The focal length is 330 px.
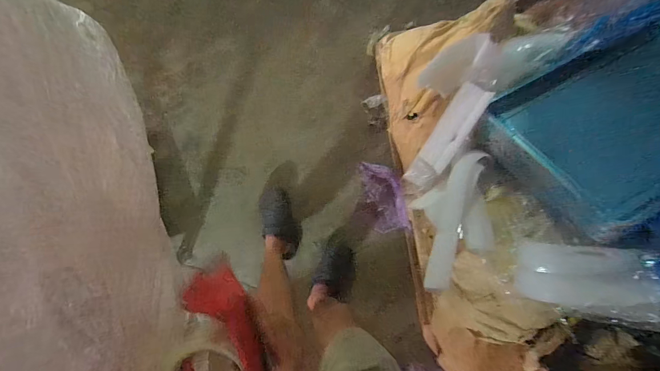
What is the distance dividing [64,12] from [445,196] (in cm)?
74.6

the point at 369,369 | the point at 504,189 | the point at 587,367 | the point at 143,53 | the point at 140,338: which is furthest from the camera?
the point at 143,53

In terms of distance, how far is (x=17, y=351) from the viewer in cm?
19.5

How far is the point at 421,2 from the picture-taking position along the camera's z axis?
1.19 metres

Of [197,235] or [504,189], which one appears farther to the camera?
[197,235]

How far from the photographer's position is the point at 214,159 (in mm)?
1172

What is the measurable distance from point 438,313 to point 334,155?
0.65 m

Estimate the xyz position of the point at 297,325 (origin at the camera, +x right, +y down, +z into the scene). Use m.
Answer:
(-0.120, 0.514, 1.200)

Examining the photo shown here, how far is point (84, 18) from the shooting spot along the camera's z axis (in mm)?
370

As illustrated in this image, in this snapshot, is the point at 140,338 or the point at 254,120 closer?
the point at 140,338

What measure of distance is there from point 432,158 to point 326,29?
2.052ft

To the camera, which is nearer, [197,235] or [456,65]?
[456,65]

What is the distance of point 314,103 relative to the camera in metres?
1.23

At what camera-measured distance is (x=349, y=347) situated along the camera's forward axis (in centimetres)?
66.6

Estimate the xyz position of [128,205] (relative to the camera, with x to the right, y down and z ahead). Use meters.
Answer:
(-0.217, 0.021, 0.352)

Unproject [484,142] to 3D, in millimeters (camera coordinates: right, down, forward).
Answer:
(387, -107, 821)

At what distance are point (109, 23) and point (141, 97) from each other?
24.1 centimetres

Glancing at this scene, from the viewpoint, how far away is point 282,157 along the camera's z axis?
1.22 meters

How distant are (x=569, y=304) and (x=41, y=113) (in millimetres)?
991

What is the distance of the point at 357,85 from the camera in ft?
3.88

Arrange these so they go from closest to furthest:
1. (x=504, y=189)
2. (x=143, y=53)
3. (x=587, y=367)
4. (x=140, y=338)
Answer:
(x=140, y=338)
(x=504, y=189)
(x=587, y=367)
(x=143, y=53)

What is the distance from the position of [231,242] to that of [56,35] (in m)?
0.94

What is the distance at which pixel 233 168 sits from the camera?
46.75 inches
